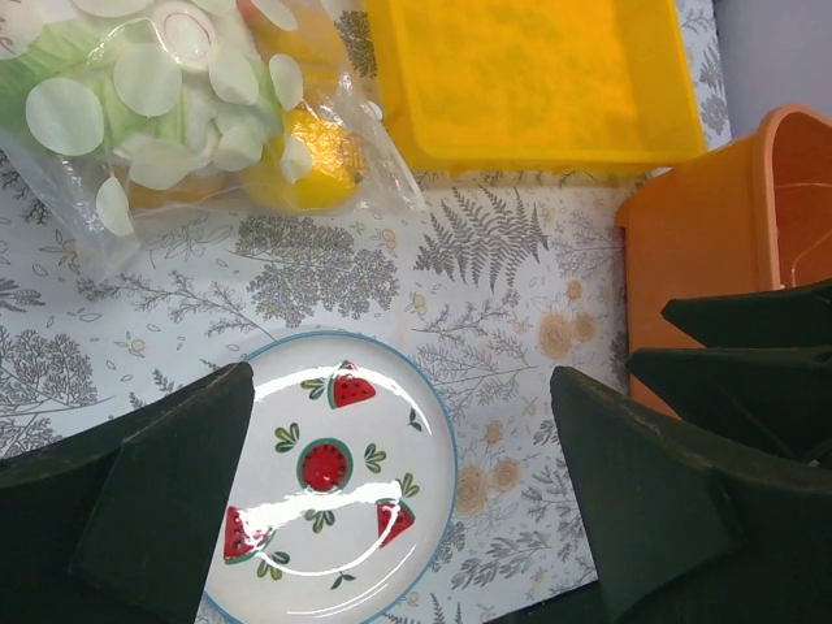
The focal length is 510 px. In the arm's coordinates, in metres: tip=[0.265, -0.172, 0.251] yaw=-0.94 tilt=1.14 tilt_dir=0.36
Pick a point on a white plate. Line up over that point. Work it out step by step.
White plate: at (342, 497)
Spot straight below the gripper: (232, 398)
Gap right in the picture ~ 0.080 m
Gap up in the picture ~ -0.068 m
Picture right, in the arm's axes = (cos(yaw), sin(yaw)) = (cos(-0.94), sin(-0.94)) = (0.590, -0.808)
Picture up, in the arm's axes = (-sin(yaw), cos(yaw)) = (0.808, 0.590)
Move = gap right * picture right + gap up * picture up = 0.080 * (0.590, -0.808) + (-0.068) * (0.808, 0.590) = (-0.008, -0.105) m
Target = tip + move = (0.265, -0.172) + (-0.008, -0.105) = (0.257, -0.277) m
Distance to move = sqrt((-0.008)**2 + (-0.105)**2) = 0.105 m
Lined up to begin with (within 0.02 m)? 0.105 >= 0.02, so no
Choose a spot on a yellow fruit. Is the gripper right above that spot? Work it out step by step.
Yellow fruit: at (333, 178)
Spot straight below the gripper: (232, 398)
Gap right in the picture ~ 0.030 m
Gap up in the picture ~ 0.128 m
Picture right, in the arm's axes = (cos(yaw), sin(yaw)) = (cos(-0.94), sin(-0.94)) = (0.590, -0.808)
Picture up, in the arm's axes = (-sin(yaw), cos(yaw)) = (0.808, 0.590)
Move = gap right * picture right + gap up * picture up = 0.030 * (0.590, -0.808) + 0.128 * (0.808, 0.590) = (0.121, 0.051) m
Target = tip + move = (0.265, -0.172) + (0.121, 0.051) = (0.386, -0.121) m
Distance to move = sqrt(0.121**2 + 0.051**2) = 0.131 m
Lined up (within 0.02 m)? 0.131 >= 0.02, so no
